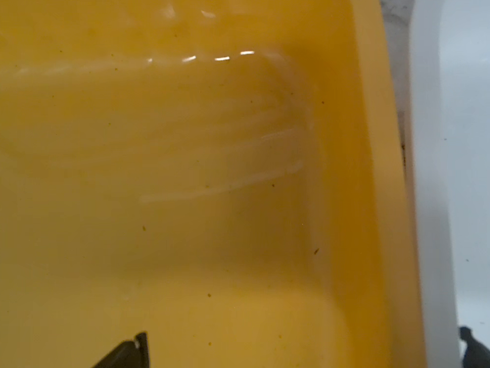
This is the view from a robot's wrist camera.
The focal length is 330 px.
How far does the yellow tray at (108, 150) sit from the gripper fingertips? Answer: 11.9 cm
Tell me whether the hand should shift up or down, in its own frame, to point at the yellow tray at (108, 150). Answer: up
